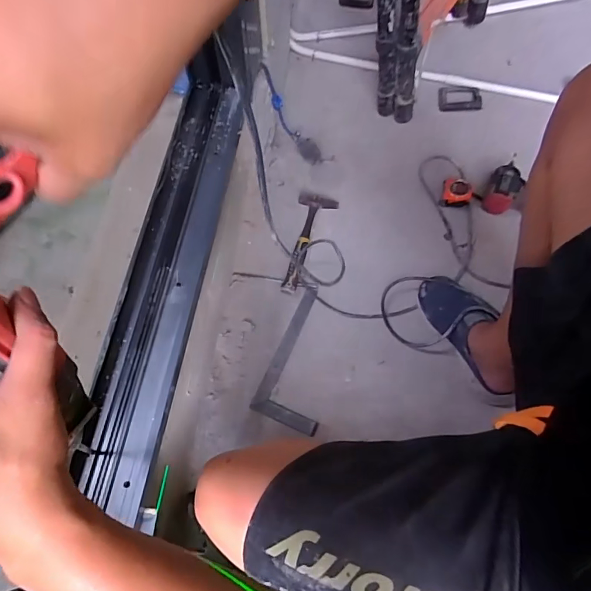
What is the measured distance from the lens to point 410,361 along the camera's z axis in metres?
0.853

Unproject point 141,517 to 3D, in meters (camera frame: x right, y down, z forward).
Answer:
(-0.205, 0.296, 0.533)

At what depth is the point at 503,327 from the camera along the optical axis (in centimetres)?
74.9

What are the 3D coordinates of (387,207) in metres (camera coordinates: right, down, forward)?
(0.208, -0.199, 0.996)

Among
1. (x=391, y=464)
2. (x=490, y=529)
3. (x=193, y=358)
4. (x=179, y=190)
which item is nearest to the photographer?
(x=490, y=529)

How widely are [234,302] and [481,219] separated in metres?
0.579

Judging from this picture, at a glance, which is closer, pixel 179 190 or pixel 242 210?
pixel 179 190

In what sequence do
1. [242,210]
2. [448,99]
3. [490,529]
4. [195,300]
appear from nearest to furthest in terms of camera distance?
[490,529] < [195,300] < [242,210] < [448,99]

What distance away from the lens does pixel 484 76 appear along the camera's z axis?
3.678 feet

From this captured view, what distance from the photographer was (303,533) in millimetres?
441

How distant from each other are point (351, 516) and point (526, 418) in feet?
0.701

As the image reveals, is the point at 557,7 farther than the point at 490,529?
Yes

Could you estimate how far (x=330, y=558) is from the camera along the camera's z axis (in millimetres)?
428

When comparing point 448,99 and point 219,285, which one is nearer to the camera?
point 219,285

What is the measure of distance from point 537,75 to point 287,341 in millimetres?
952

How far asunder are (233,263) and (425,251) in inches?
16.73

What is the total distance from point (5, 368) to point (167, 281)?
1.429ft

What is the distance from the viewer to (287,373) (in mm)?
852

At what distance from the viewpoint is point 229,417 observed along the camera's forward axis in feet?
2.683

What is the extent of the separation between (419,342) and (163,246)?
0.529 m

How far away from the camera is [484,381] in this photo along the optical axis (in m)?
0.773

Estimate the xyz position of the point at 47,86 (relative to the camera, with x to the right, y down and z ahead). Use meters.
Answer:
(-0.085, -0.071, 0.145)

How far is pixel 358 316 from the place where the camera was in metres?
0.897
